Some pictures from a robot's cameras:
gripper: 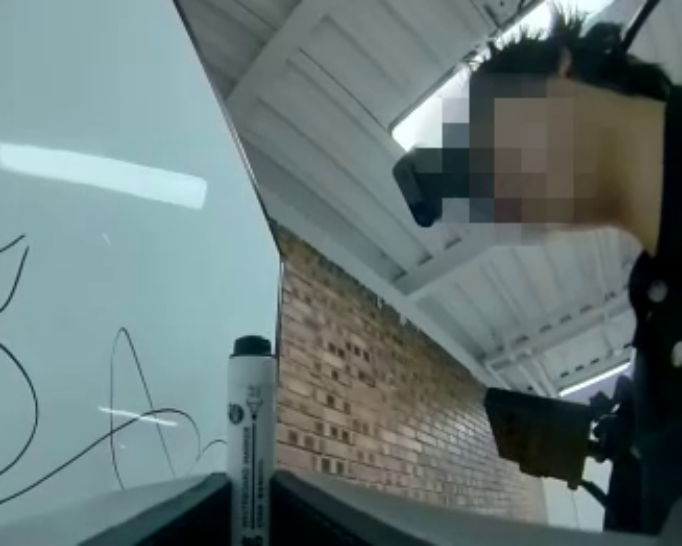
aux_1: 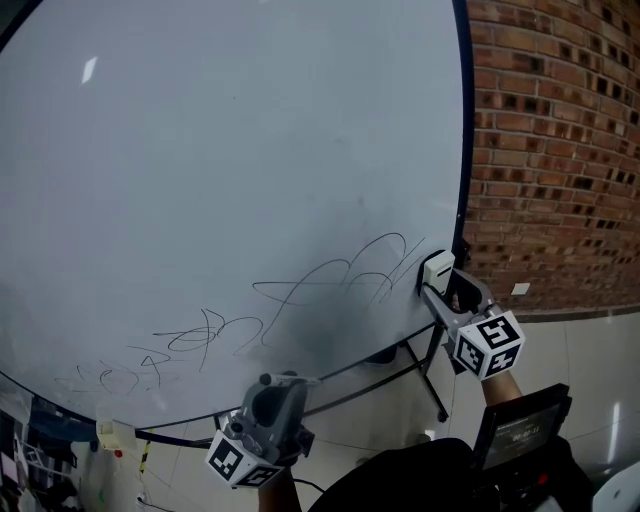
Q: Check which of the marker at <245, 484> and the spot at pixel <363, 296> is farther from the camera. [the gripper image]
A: spot at pixel <363, 296>
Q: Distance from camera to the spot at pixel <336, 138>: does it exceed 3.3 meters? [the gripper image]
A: Nope
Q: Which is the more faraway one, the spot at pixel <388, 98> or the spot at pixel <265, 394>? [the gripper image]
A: spot at pixel <388, 98>
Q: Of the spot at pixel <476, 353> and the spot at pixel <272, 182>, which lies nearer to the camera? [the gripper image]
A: spot at pixel <272, 182>
